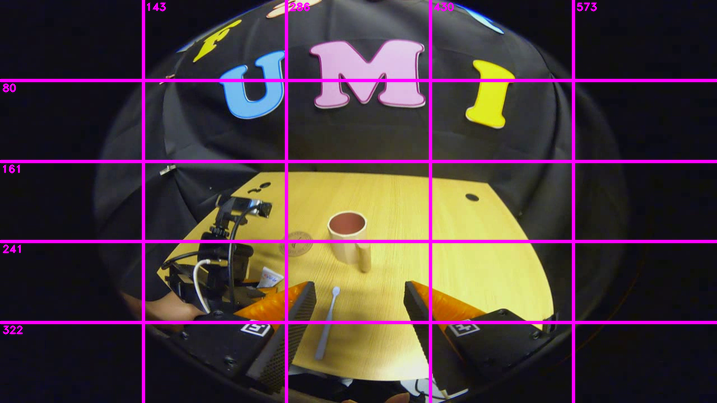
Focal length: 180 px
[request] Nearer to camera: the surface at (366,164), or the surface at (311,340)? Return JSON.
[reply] {"value": "surface at (311,340)"}
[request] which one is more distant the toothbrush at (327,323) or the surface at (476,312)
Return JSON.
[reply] {"value": "toothbrush at (327,323)"}
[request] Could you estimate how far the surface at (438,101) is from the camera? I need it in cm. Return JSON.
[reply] {"value_cm": 44.4}
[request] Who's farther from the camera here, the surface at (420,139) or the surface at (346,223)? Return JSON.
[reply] {"value": "surface at (420,139)"}
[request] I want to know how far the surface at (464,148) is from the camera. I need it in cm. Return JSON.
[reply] {"value_cm": 55.4}
